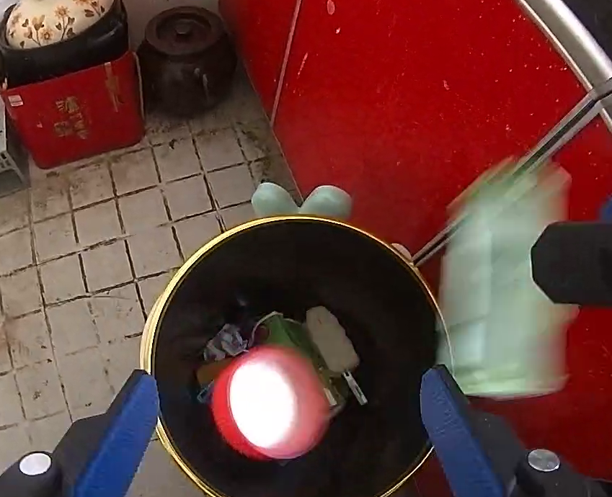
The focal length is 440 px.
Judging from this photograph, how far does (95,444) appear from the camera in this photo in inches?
3.10

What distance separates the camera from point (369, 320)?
471 millimetres

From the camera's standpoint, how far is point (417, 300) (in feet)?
1.271

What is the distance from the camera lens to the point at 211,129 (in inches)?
39.35

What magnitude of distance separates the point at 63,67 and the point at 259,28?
0.373m

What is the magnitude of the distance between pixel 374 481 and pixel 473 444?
302 mm

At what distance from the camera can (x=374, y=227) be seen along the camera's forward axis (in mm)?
595

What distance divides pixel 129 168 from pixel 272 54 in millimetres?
419

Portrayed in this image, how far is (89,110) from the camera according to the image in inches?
30.84

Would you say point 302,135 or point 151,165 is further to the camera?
point 151,165

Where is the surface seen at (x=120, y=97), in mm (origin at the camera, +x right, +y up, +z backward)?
(-365, 304, -793)

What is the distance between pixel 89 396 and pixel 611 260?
85.8cm

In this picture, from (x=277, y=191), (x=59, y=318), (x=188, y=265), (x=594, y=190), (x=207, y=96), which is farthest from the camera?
(x=207, y=96)

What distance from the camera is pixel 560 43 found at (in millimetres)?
233

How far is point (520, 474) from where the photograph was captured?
0.069 meters

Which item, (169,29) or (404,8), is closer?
(404,8)

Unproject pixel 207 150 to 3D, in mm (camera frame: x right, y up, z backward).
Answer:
(-222, 226, -979)
